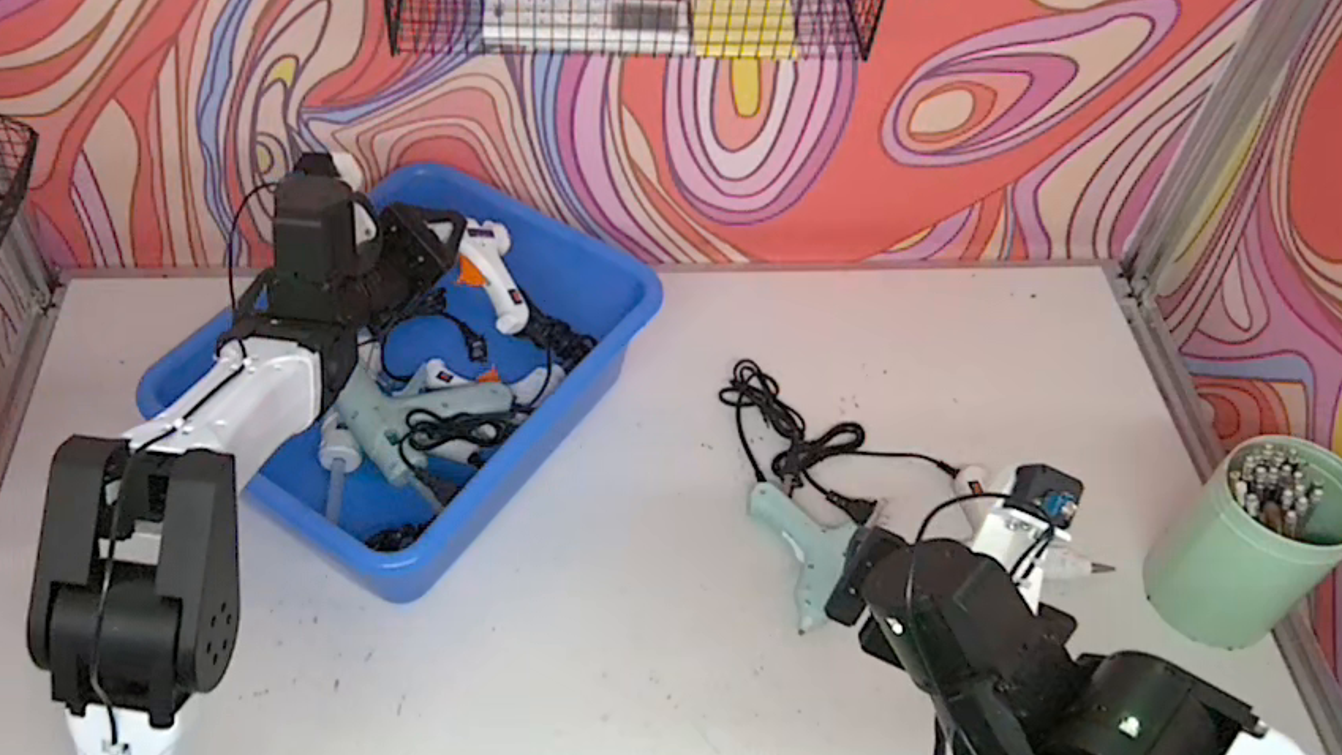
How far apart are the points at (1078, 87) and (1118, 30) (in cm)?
6.3
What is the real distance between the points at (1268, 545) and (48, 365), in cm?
108.5
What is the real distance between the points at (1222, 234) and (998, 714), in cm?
80.1
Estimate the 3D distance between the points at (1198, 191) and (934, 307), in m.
0.276
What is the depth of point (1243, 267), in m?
1.105
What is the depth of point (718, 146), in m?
1.160
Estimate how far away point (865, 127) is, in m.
1.146
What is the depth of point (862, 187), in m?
1.192
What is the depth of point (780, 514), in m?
1.022
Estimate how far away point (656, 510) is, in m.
1.037
